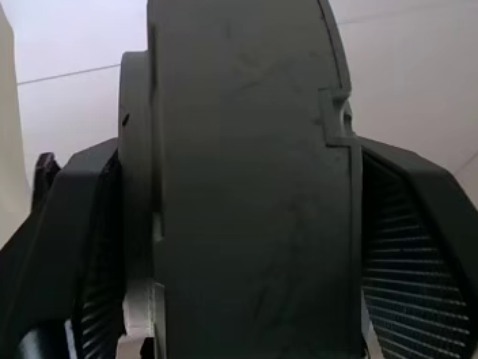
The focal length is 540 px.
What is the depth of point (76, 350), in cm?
6.3
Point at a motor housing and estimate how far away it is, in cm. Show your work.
Pixel: (245, 185)
Edges: (125, 194), (360, 190)
Apparent size = √((360 - 125)² + (194 - 190)²) = 235 px
Actual size ≈ 3.6 cm
Distance = focal length × actual size / apparent size = 540 × 3.6 / 235 = 8.3 cm
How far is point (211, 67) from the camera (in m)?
0.086
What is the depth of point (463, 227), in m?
0.068
